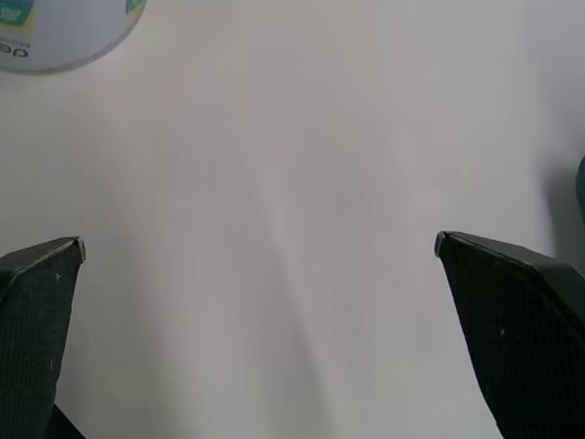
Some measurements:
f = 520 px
What distance is pixel [542, 300] from the camera at? -> 7.3 centimeters
Find the depth of pixel [209, 291]. -> 17.4 centimeters
If I'm looking through this camera, how far away is pixel [489, 326]? -> 8.7 centimeters
What's the range from the camera to pixel [141, 345]? -> 16.7 centimeters
Say which is more distant from the camera: pixel [374, 154] or pixel [51, 340]. -> Pixel [374, 154]
Work out how far pixel [237, 242] is from pixel [374, 154]. -> 6.2 centimeters
Camera-to-pixel [237, 242] range? -> 18.0 centimeters
how far away is pixel [141, 345] from pixel [489, 326] -> 11.6 centimeters
